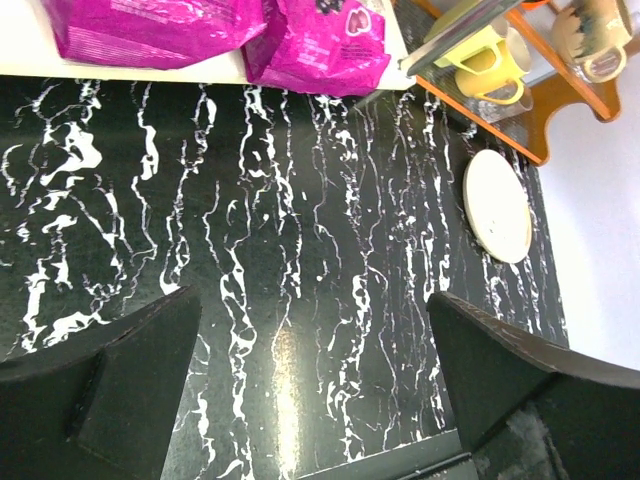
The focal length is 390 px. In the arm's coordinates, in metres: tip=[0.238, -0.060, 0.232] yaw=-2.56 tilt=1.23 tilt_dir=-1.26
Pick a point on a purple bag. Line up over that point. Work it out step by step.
Purple bag: at (156, 34)
Going straight down, the gripper lands at: (156, 323)
Error right in the image: about -0.052 m
Error up in the image: about 0.174 m
Image right, in the arm's axes = (cos(yaw), sin(yaw)) = (cos(-2.56), sin(-2.56)) = (-0.836, -0.549)
Image up, in the arm's axes = (-sin(yaw), cos(yaw)) = (0.549, -0.836)
Move = error right * image right + error up * image up = -0.052 * (-0.836, -0.549) + 0.174 * (0.549, -0.836) = (0.139, -0.117) m
New position = tip + move = (0.238, -0.060) + (0.139, -0.117) = (0.377, -0.177) m
Length of the move = sqrt(0.139^2 + (-0.117)^2) = 0.182 m
Lined up already (within 0.02 m)? 0.182 >= 0.02, so no
